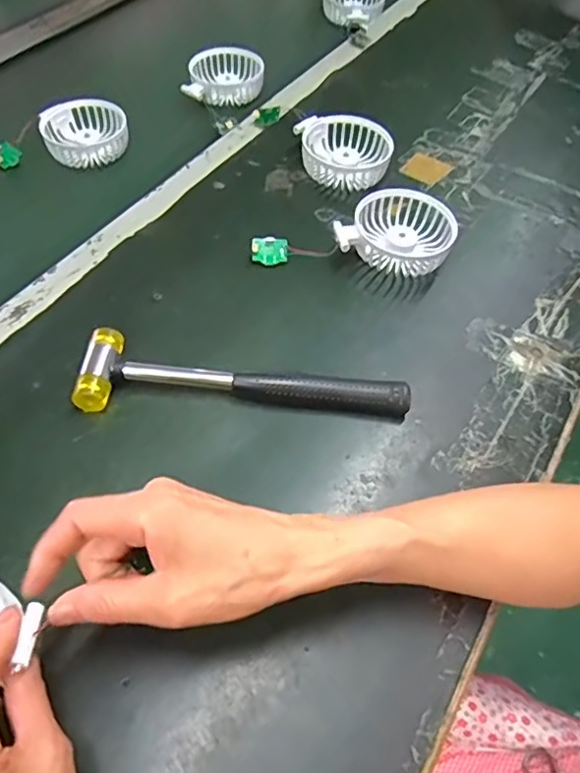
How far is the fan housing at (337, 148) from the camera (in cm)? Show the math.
Edge pixels: (301, 149), (394, 149)
Actual span ≈ 9.7 cm
Span in the image = 394 - 301 = 93 px
Focal length ≈ 580 px
Distance = focal length · actual span / span in the image = 580 · 9.7 / 93 = 60.5 cm
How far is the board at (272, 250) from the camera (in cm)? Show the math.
Edge pixels: (250, 252), (289, 252)
Actual span ≈ 3.4 cm
Span in the image = 289 - 250 = 39 px
Distance = focal length · actual span / span in the image = 580 · 3.4 / 39 = 50.6 cm
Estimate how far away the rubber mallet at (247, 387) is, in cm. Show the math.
Edge pixels: (74, 383), (410, 389)
Actual span ≈ 25.4 cm
Span in the image = √((410 - 74)² + (389 - 383)²) = 336 px
Distance = focal length · actual span / span in the image = 580 · 25.4 / 336 = 43.8 cm
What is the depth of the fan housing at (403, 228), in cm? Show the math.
Edge pixels: (333, 231), (458, 231)
Actual span ≈ 11.6 cm
Span in the image = 458 - 333 = 125 px
Distance = focal length · actual span / span in the image = 580 · 11.6 / 125 = 53.8 cm
